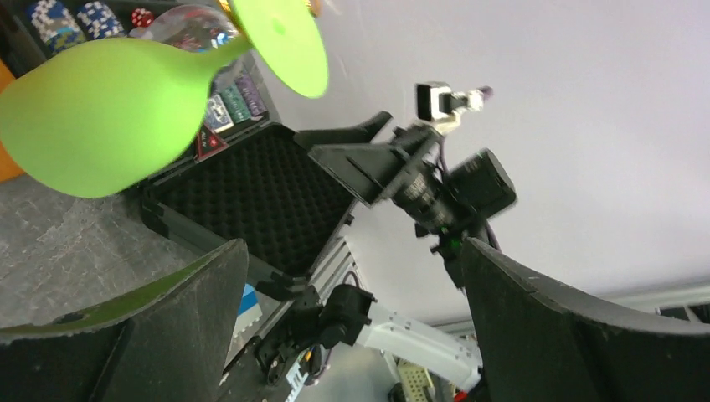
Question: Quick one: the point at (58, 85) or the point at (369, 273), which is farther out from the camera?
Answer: point at (369, 273)

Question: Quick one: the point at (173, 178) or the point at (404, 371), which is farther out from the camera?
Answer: point at (404, 371)

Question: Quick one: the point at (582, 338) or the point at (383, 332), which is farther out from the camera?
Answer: point at (383, 332)

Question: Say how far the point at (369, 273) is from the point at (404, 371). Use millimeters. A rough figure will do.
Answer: 274

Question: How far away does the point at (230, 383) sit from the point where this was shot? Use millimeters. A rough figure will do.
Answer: 484

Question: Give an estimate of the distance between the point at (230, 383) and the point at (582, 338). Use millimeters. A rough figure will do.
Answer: 518

